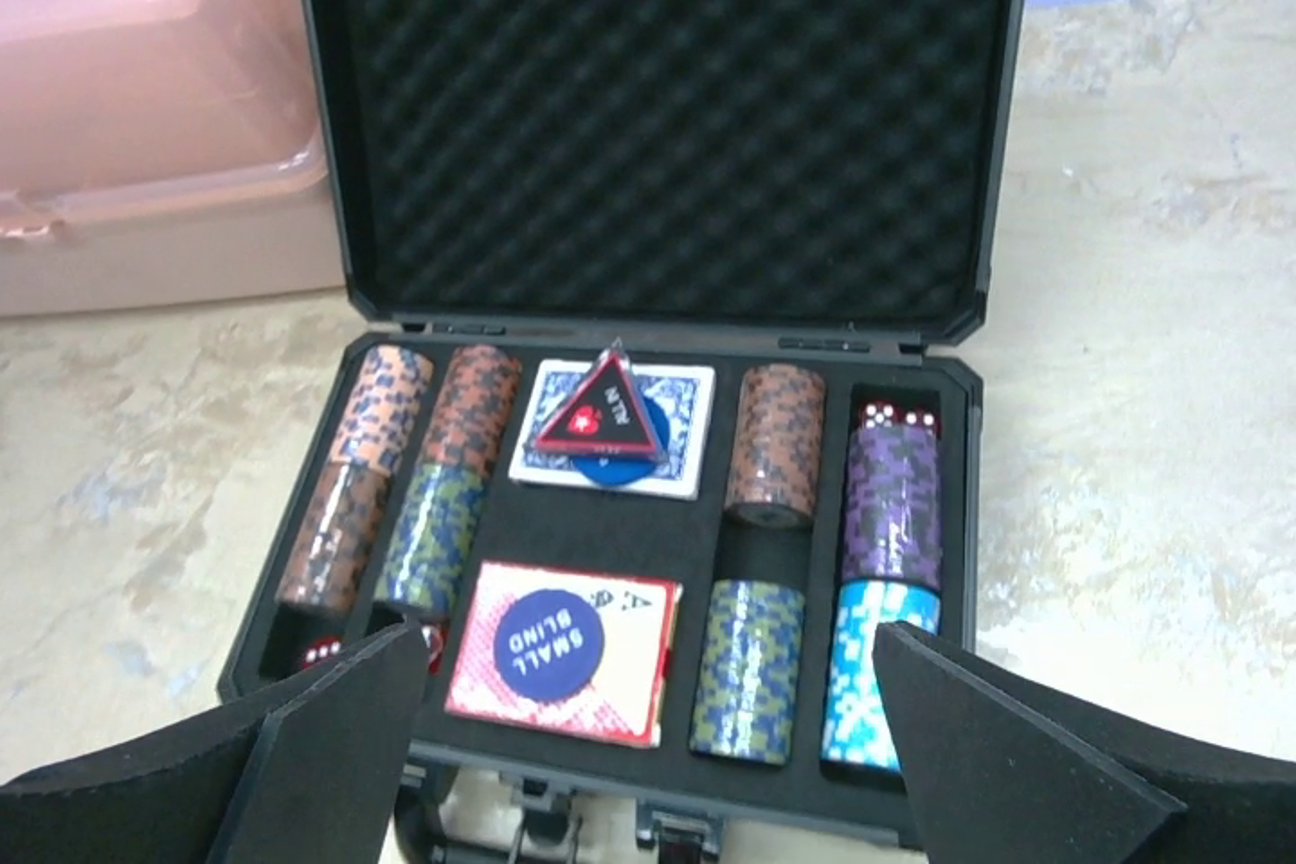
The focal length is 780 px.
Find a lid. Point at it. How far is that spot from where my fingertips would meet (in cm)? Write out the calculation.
Where the fingertips would meet: pixel (649, 634), depth ≈ 14.6 cm
Lid: pixel (708, 161), depth ≈ 38.0 cm
Ahead = object depth − fingertip depth = 38.0 − 14.6 = 23.4 cm
Right of the fingertips ≈ 2.5 cm
Down from the fingertips ≈ -17.2 cm
Straight-line distance = √(ahead² + right² + down²) = √(23.4² + 2.5² + (-17.2)²) = 29.1 cm
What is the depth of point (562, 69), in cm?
38.0
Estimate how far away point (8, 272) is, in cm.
50.7
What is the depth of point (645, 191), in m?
0.392
